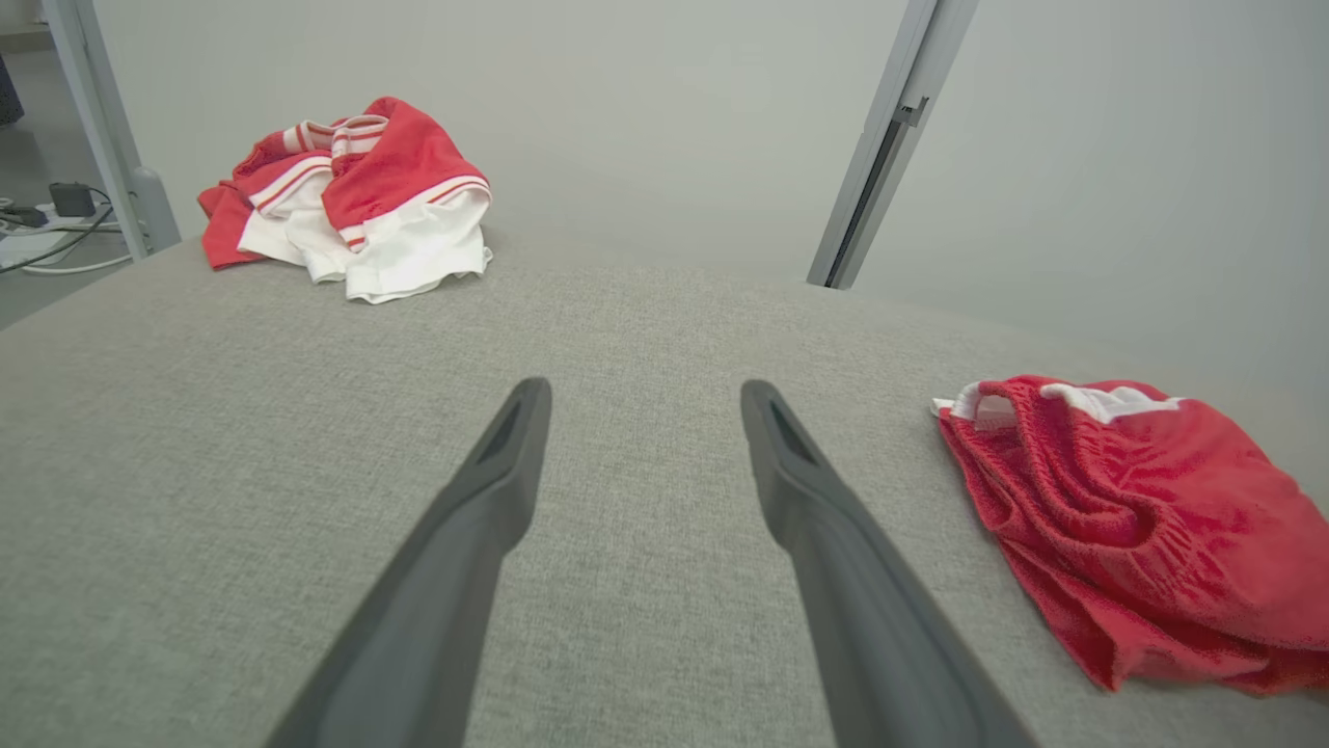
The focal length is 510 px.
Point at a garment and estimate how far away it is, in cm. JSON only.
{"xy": [353, 198], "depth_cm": 33.8}
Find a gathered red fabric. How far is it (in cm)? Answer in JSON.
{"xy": [1165, 536], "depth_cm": 16.3}
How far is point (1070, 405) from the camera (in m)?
0.221
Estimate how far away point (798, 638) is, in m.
0.174
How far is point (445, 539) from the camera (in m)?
0.068
